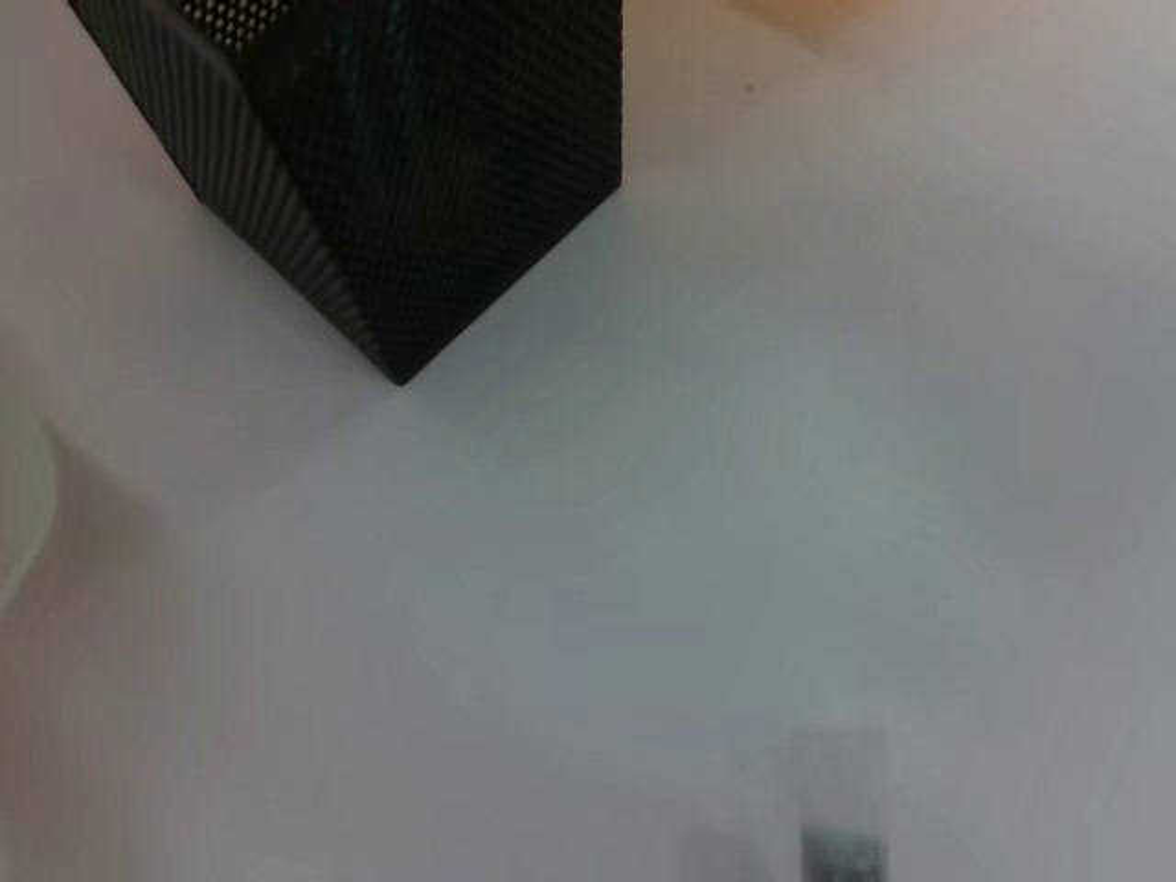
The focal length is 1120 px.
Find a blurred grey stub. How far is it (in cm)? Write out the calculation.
Location: (842, 818)
Opposite edges: (799, 806), (884, 804)
Size in pixels = sqrt((884 - 799)**2 + (806 - 804)**2) = 85 px
Actual size ~ 1.6 cm
Depth = focal length * actual size / size in pixels = 1120 * 1.6 / 85 = 21.1 cm
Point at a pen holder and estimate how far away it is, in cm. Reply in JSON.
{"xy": [423, 166], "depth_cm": 18.9}
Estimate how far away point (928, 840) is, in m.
0.206
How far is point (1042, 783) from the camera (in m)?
0.209
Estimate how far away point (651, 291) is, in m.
0.248
